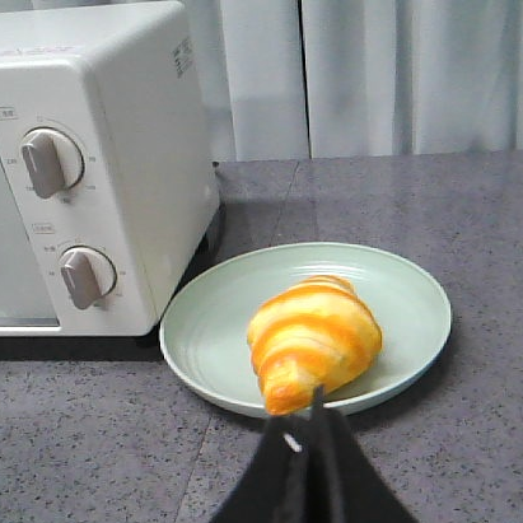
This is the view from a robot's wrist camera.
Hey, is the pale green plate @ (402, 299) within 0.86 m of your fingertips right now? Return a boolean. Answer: True
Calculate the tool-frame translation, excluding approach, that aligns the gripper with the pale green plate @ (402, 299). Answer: 0.073 m right, 0.095 m down
